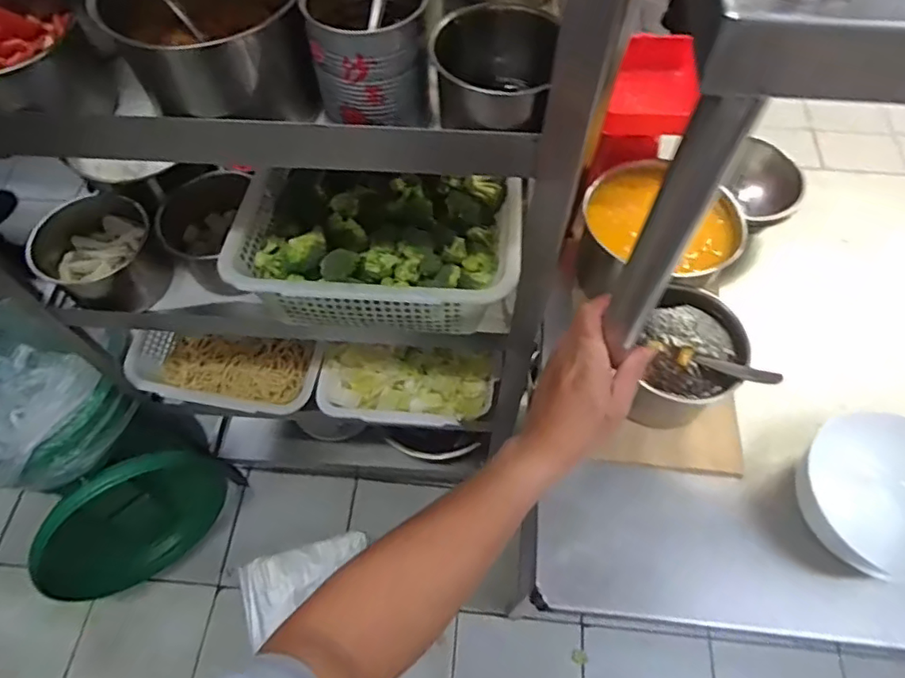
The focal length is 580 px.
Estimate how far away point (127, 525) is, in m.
1.19
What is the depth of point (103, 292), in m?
0.77
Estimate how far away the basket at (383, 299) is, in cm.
75.4
